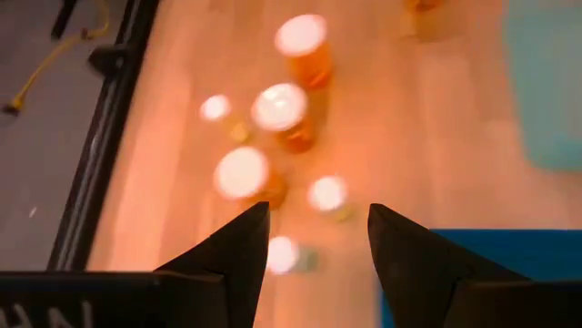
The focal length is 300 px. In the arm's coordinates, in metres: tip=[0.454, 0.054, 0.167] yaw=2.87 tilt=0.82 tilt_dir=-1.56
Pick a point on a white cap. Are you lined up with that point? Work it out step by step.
White cap: pixel (279, 106)
Where the gripper would land if lowered vertically: (363, 265)
Offset right in the image ≈ -0.052 m
Offset up in the image ≈ 0.126 m
Image right, in the arm's axes = (cos(yaw), sin(yaw)) = (cos(2.87), sin(2.87)) = (-0.963, 0.268)
Image up, in the arm's axes = (-sin(yaw), cos(yaw)) = (-0.268, -0.963)
Move = offset right * image right + offset up * image up = -0.052 * (-0.963, 0.268) + 0.126 * (-0.268, -0.963) = (0.016, -0.135) m
New position = tip + move = (0.454, 0.054) + (0.016, -0.135) = (0.470, -0.081) m
Length of the move = sqrt(0.016^2 + (-0.135)^2) = 0.136 m
Lined up (within 0.02 m)? 0.136 >= 0.02, so no
